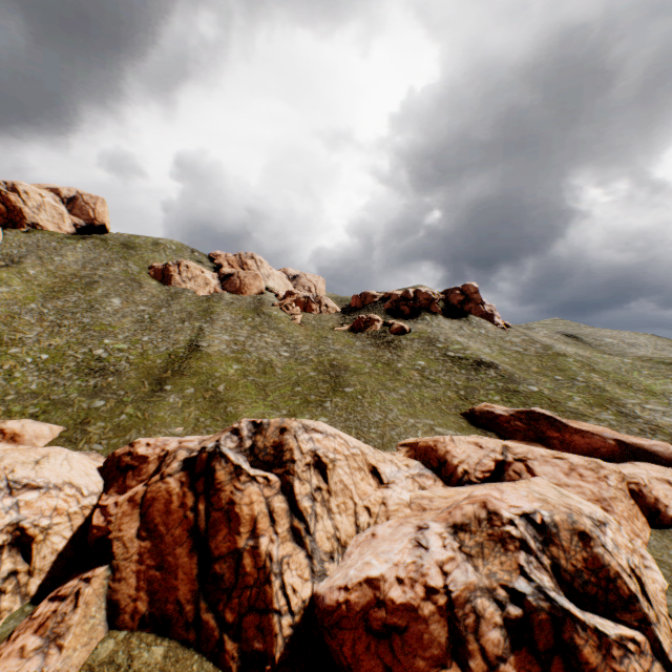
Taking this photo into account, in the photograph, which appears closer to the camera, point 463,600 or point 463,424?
point 463,600

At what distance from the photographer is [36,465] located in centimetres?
1986

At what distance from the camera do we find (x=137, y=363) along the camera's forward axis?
43.3 metres

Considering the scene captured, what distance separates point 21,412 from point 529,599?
43.4 metres

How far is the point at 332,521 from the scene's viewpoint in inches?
768

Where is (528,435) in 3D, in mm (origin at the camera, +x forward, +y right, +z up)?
(32750, 18780, -9671)

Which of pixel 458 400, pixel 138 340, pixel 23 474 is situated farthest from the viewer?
pixel 138 340

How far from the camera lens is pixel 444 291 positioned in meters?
74.1

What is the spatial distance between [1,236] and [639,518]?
4213 inches

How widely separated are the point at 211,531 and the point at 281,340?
40.0 meters

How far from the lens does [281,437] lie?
2222 centimetres

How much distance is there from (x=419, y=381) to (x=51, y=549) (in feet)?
125

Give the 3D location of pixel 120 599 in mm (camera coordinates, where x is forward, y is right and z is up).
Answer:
(16531, -10616, -12941)

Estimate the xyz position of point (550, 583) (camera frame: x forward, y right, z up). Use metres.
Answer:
(14.47, 9.25, -10.65)

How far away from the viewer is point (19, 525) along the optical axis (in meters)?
17.6

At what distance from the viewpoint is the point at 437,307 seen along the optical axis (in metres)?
66.5

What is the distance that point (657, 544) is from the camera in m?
21.6

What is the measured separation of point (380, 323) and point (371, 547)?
47.5m

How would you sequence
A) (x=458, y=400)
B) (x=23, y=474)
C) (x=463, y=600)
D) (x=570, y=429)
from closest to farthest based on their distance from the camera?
(x=463, y=600) → (x=23, y=474) → (x=570, y=429) → (x=458, y=400)

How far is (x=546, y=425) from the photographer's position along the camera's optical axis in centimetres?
3212

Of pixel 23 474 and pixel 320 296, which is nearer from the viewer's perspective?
pixel 23 474

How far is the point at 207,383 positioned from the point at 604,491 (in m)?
38.0

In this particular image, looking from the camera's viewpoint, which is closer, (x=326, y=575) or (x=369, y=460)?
(x=326, y=575)
